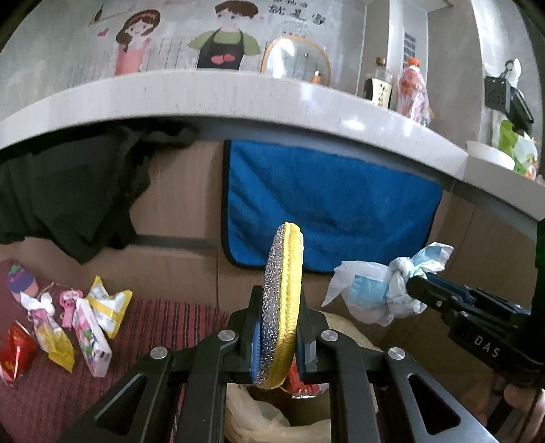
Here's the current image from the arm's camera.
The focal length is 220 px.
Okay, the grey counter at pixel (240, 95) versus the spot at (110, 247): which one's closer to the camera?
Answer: It's the grey counter at pixel (240, 95).
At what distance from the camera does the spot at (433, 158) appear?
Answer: That's 261 mm.
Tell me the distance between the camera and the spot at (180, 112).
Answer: It's about 201 mm away.
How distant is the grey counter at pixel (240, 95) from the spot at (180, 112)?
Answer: Around 65 mm, point to point.
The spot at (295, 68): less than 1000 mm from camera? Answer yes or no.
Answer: Yes
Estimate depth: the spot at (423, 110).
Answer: The depth is 460 mm.
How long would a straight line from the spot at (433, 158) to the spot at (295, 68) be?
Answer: ~625 mm
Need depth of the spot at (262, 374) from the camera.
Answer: Estimated at 76 mm.
